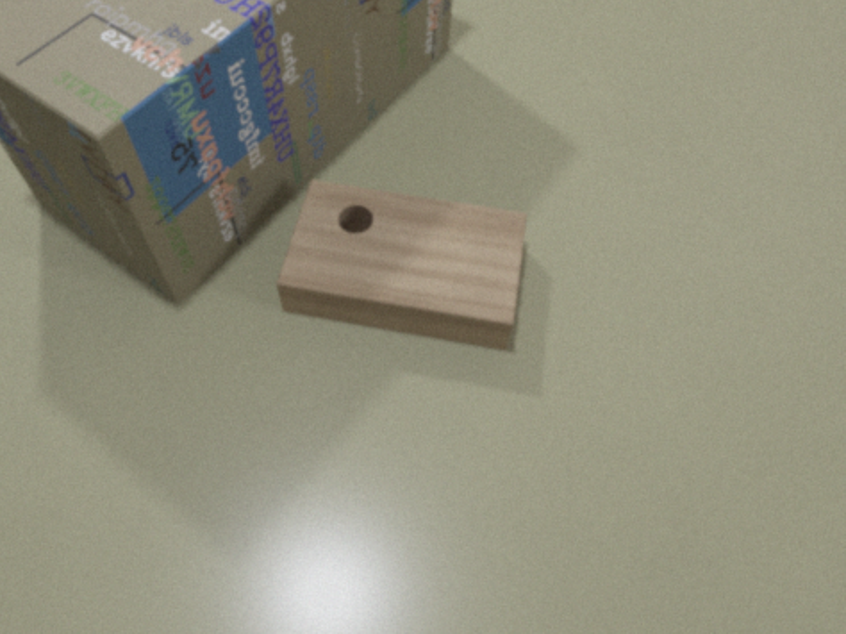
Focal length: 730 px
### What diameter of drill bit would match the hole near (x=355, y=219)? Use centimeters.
1.3

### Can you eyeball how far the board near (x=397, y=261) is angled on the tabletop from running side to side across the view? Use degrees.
10

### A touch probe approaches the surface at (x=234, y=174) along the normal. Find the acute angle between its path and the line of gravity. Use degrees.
90

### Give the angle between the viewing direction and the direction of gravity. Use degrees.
30

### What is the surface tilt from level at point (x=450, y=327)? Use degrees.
90

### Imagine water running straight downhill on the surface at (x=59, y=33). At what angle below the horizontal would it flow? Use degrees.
0

